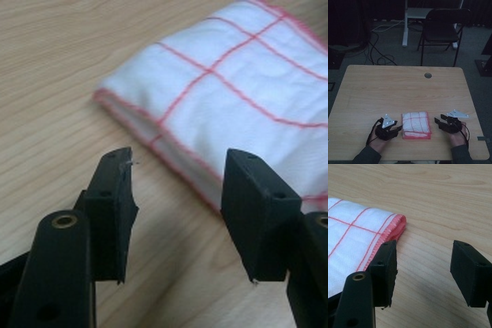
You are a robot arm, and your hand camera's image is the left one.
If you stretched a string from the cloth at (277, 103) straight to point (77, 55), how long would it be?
12.0 cm.

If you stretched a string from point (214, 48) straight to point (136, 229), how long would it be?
10.4 cm.

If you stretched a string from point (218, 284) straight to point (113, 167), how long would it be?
6.4 cm.

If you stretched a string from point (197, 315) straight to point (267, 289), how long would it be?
3.0 cm.

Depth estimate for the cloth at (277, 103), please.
14.9 cm.

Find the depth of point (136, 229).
12.3 cm.

